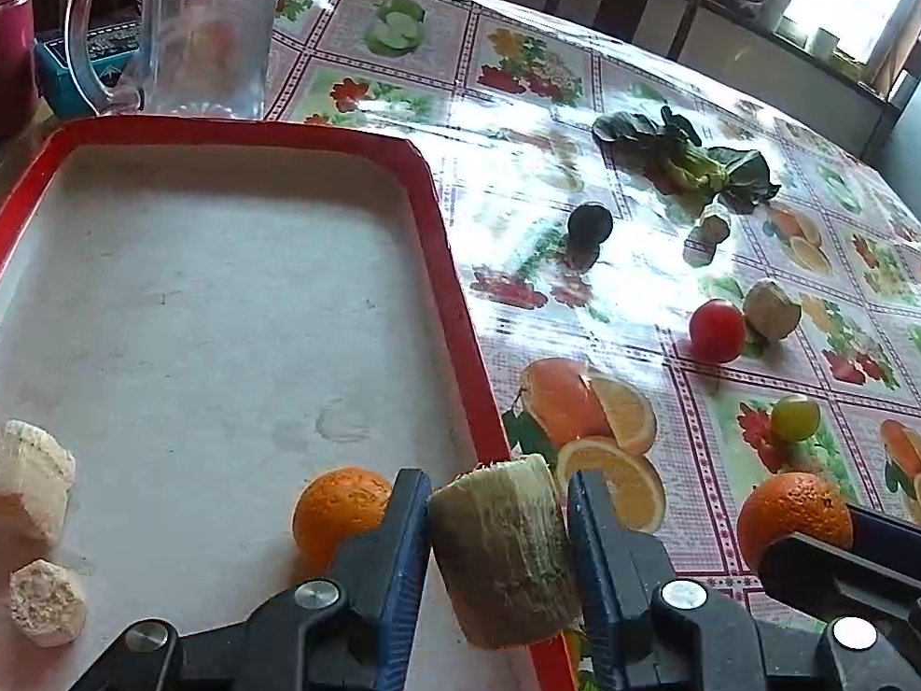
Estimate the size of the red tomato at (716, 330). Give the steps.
True size ~ 3.5 cm
Edges: (716, 299), (716, 365)
Size in pixels = 365 - 299 = 66 px
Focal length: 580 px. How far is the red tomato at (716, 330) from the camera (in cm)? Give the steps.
Depth = focal length * true size / size in pixels = 580 * 3.5 / 66 = 30.8 cm
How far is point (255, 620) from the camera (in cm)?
7.2
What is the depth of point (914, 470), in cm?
29.6
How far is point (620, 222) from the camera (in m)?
0.376
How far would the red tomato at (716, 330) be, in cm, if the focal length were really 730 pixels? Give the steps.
Depth = focal length * true size / size in pixels = 730 * 3.5 / 66 = 38.7 cm
